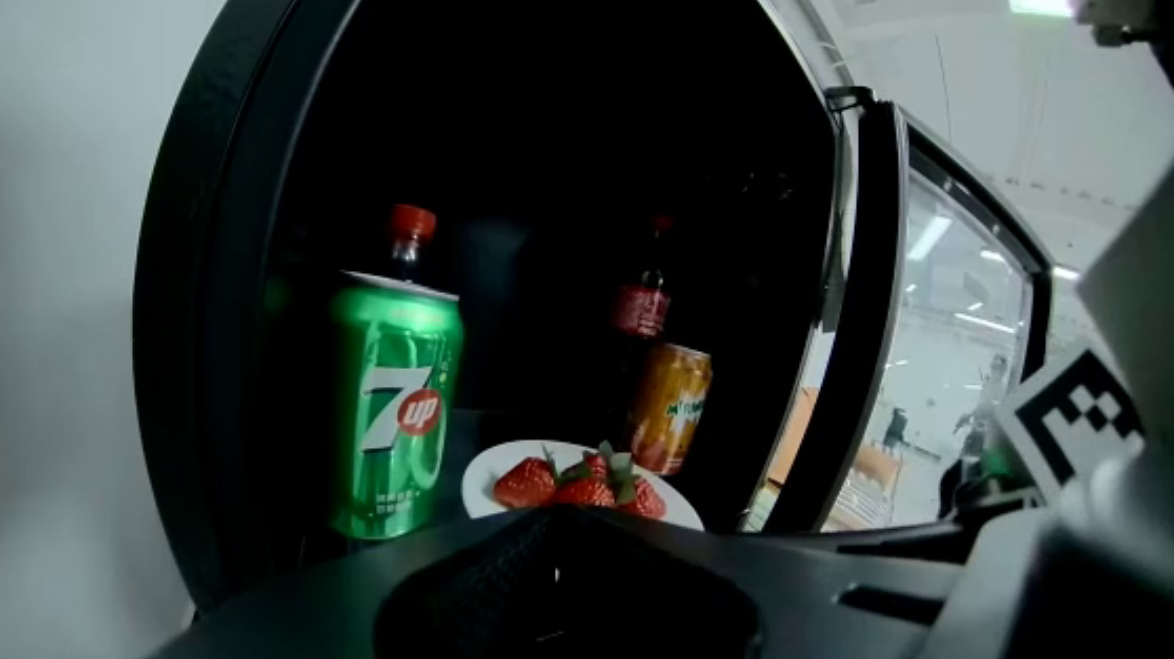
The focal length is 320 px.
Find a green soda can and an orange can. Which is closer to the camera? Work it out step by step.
Green soda can: at (396, 411), depth ≈ 10.8 cm
Orange can: at (670, 407), depth ≈ 24.4 cm
Comparison: 10.8 < 24.4
Closer to the camera: green soda can
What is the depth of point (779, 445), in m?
0.24
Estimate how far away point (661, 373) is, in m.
0.25
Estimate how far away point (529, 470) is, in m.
0.18
